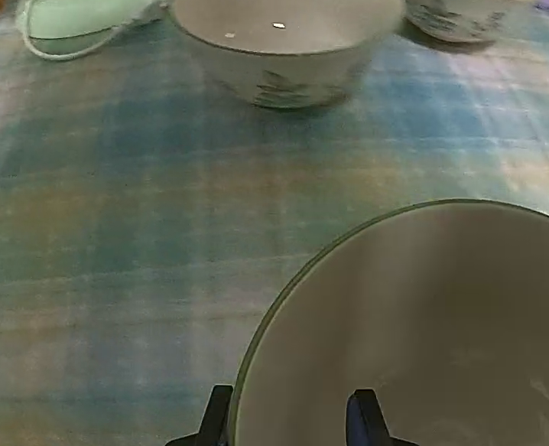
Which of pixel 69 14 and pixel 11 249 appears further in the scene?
pixel 69 14

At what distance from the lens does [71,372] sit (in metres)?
0.189

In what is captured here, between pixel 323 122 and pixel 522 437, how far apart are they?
0.200 m

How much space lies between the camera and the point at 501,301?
0.417 feet

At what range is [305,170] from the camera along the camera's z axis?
0.821 feet

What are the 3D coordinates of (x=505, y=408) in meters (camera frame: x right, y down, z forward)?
(0.076, 0.060, 0.133)

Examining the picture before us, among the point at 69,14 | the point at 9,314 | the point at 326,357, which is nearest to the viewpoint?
the point at 326,357

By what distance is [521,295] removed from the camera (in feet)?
0.406

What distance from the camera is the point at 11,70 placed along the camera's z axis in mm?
317

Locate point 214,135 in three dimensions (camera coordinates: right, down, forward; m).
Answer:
(-0.034, -0.050, 0.266)

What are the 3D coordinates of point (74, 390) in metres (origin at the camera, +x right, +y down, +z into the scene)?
(-0.089, 0.071, 0.184)

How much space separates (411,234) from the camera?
12.2cm

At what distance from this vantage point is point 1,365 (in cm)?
19.0

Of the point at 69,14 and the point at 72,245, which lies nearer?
the point at 72,245

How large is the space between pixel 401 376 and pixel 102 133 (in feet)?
0.727

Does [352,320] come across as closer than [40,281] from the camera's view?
Yes

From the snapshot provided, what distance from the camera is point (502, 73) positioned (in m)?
0.308

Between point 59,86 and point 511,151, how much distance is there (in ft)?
0.997

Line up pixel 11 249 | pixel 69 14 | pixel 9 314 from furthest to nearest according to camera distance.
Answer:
pixel 69 14 → pixel 11 249 → pixel 9 314

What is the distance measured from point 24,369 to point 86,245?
0.070 meters

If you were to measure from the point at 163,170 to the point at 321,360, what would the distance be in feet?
0.546

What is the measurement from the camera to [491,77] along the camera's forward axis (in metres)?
0.304

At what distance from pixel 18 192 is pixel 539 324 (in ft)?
0.872
